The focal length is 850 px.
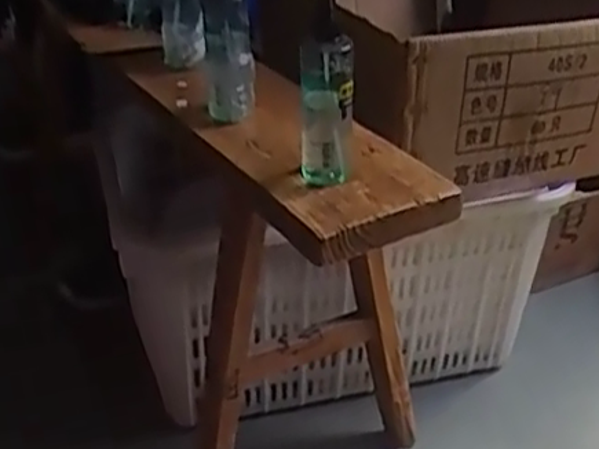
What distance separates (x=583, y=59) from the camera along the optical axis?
1.073 m

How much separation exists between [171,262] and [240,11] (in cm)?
35.6

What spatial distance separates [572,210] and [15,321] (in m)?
0.992

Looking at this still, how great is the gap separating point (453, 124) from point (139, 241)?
437mm

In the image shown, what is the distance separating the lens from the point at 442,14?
1.425 m

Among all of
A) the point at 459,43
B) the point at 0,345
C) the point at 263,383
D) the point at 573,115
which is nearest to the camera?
the point at 459,43

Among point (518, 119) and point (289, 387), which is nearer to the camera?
point (518, 119)

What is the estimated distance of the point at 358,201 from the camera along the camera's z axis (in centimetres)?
82.8

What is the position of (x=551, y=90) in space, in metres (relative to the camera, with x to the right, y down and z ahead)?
(0.318, -0.169, 1.072)

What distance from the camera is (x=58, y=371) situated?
1.480 metres

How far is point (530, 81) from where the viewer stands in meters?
1.062

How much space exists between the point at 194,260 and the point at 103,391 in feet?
1.698

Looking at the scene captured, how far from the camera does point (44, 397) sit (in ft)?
4.911

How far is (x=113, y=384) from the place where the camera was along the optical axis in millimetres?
1491

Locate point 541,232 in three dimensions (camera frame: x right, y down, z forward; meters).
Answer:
(0.356, 0.011, 1.235)

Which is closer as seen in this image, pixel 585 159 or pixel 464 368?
pixel 585 159

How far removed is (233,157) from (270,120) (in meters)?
0.102

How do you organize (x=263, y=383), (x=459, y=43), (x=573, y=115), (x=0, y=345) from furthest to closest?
1. (x=0, y=345)
2. (x=263, y=383)
3. (x=573, y=115)
4. (x=459, y=43)

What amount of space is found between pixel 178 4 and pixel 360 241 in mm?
445

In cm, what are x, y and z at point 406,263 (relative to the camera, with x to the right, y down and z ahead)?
(15.0, 5.5, 117.9)

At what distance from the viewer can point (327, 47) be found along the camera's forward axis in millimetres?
796

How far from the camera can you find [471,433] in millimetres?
1222
